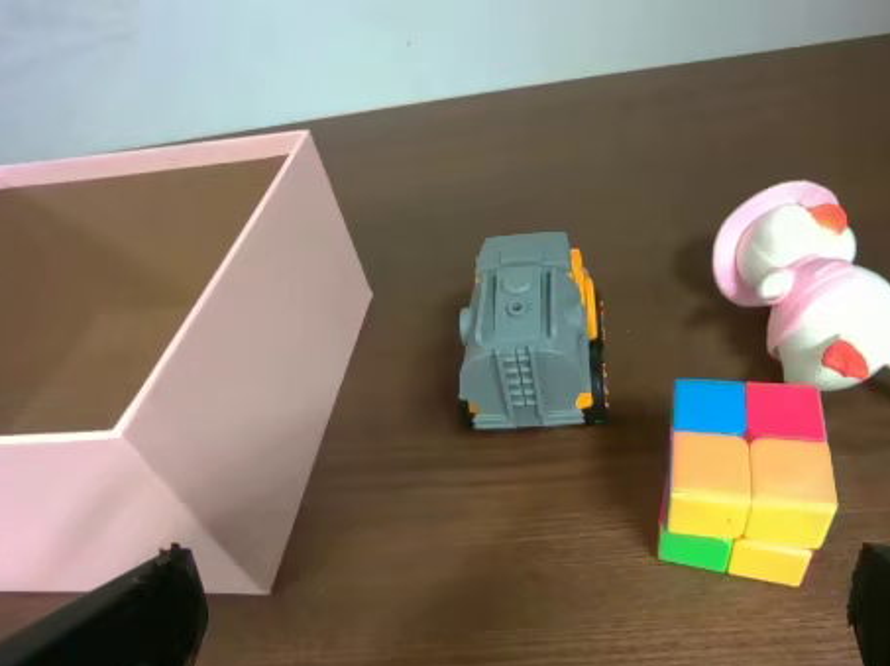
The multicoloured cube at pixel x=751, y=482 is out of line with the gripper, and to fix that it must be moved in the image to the left.
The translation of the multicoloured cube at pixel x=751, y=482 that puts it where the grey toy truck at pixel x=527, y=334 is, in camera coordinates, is 2.7 inches left, 1.8 inches up and 1.5 inches forward.
